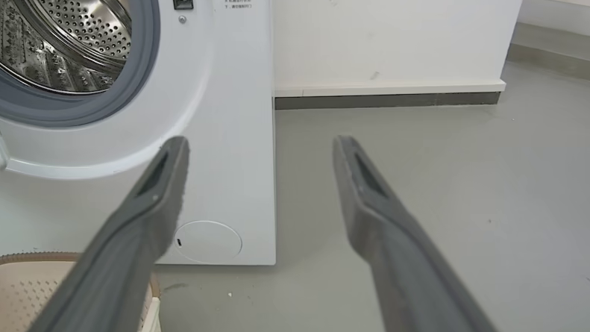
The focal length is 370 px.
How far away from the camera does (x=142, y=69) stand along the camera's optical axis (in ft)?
1.449

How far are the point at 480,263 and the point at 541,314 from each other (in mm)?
114

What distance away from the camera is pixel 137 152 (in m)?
0.518

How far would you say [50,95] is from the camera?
504mm

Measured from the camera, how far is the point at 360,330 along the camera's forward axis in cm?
62.5

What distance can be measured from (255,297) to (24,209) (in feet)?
1.355

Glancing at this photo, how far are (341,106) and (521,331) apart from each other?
2.323 ft

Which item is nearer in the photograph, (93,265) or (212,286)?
(93,265)

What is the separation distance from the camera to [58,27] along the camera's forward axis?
75.6 centimetres

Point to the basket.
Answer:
[25, 309]

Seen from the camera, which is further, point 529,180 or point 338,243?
point 529,180

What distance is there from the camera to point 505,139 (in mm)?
1033

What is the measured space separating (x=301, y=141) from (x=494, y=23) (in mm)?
617

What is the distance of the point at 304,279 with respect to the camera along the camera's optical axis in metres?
0.690

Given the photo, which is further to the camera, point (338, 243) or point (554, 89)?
point (554, 89)

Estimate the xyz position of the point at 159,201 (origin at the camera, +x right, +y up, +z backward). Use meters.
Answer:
(-0.033, -0.009, -0.088)

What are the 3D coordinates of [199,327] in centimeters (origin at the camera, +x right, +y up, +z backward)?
(-15.8, -26.2, -61.3)

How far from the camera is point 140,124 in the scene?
0.493 m
